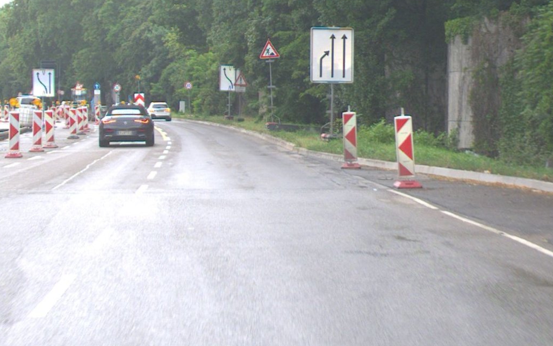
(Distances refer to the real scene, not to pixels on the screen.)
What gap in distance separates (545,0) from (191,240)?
32.9m

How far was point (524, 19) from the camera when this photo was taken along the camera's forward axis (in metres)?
50.5

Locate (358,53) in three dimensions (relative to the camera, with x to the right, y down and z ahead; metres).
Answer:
(2.42, -3.49, 54.22)

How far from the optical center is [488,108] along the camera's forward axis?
52287 millimetres

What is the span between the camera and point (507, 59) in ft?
168

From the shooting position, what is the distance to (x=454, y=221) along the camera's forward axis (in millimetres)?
23944

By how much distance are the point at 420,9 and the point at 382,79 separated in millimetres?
9492

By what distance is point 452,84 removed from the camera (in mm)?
68855

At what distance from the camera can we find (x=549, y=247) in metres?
19.5

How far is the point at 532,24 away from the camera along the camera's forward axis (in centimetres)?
5020

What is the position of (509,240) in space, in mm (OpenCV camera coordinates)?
(2592, 743, 20429)

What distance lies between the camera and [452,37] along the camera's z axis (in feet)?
221

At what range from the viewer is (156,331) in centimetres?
1236

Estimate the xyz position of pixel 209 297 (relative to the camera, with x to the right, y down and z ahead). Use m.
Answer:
(-0.52, 0.96, 14.39)
